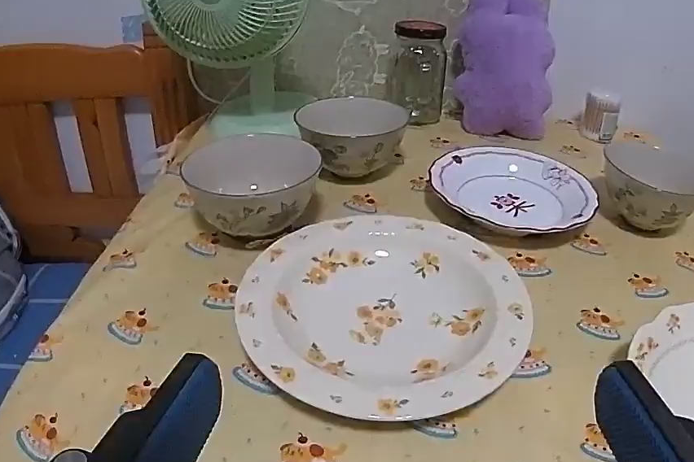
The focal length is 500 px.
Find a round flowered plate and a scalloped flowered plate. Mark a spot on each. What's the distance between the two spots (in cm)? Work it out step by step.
Round flowered plate: at (371, 319), depth ≈ 36.2 cm
Scalloped flowered plate: at (511, 190), depth ≈ 54.4 cm
Gap in the image plane ≈ 17.7 cm
Depth gap = 54.4 - 36.2 = 18.2 cm
Straight-line distance = √(gap in the image plane² + depth gap²) = √(17.7² + 18.2²) = 25.4 cm
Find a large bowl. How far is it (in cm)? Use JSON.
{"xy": [280, 172], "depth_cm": 46.5}
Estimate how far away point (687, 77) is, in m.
0.757
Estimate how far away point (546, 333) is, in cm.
36.5
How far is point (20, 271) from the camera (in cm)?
73.5
